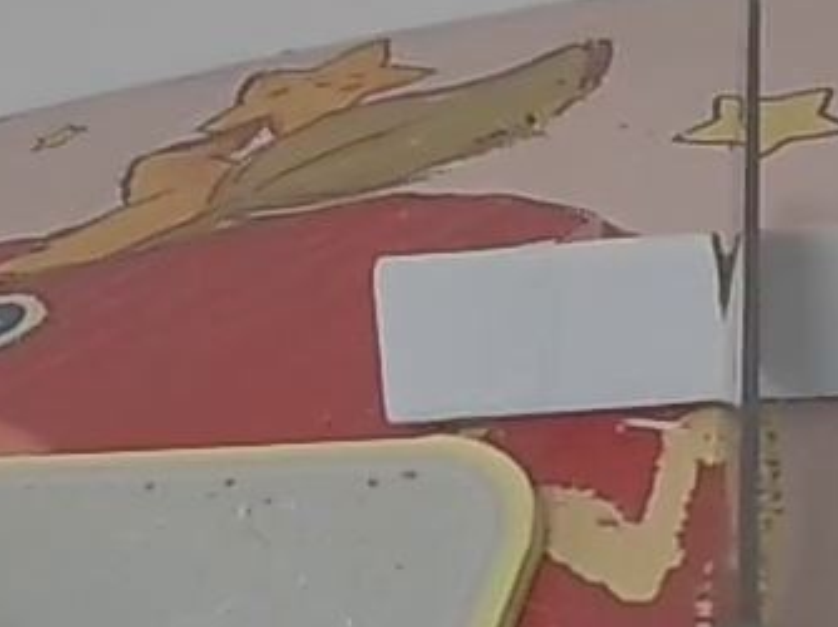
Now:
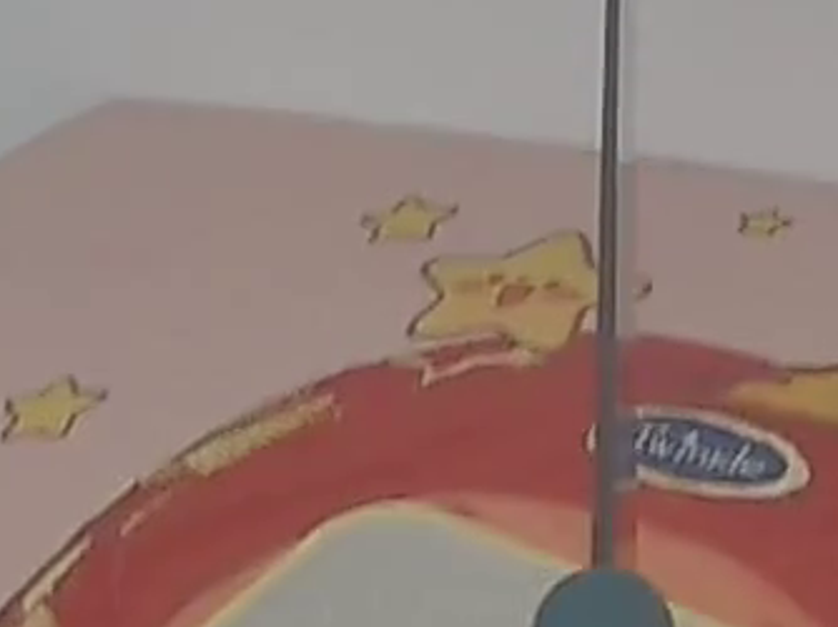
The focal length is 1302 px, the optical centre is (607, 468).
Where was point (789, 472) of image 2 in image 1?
[26, 318]
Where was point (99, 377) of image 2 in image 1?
out of view
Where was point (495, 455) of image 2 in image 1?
out of view
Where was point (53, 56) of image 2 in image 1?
out of view
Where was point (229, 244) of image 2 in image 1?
out of view
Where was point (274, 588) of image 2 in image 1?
out of view
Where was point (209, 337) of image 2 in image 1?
out of view
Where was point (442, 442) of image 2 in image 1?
out of view
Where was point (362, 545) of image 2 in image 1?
out of view
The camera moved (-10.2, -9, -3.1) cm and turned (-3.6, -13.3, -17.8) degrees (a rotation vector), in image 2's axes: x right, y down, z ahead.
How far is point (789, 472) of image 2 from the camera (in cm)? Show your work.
Match in image 1: (26, 318)
Lens distortion: too large to triangulate
Depth by eye ≈ 36.0 cm
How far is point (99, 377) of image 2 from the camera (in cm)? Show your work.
Match in image 1: out of view, so can't triangulate
Depth by eye ≈ 43.9 cm
